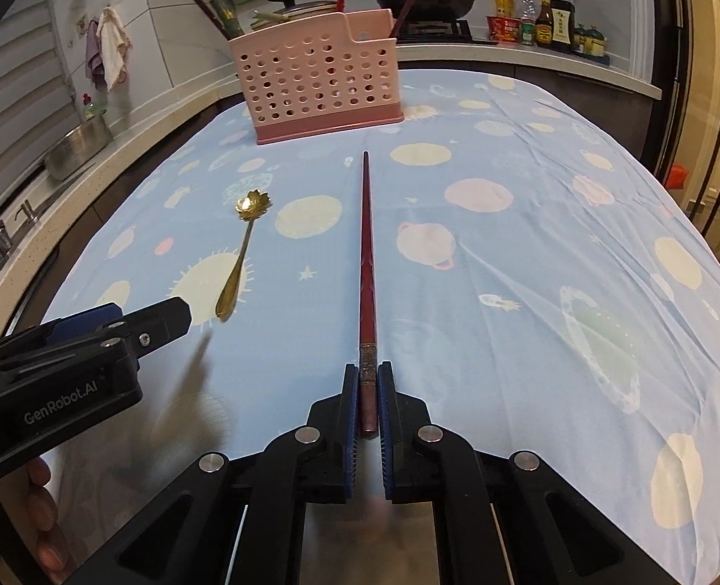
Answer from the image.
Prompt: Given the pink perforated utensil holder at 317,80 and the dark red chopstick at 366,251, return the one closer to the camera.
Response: the dark red chopstick

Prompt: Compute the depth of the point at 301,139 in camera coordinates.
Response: 33.0 centimeters

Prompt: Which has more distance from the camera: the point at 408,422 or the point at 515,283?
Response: the point at 515,283

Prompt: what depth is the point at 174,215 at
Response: 26.2 centimeters

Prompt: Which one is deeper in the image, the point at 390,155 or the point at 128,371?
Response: the point at 390,155

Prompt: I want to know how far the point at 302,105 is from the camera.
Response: 30.9 centimeters

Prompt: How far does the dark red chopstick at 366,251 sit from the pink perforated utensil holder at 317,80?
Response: 24.8 centimeters

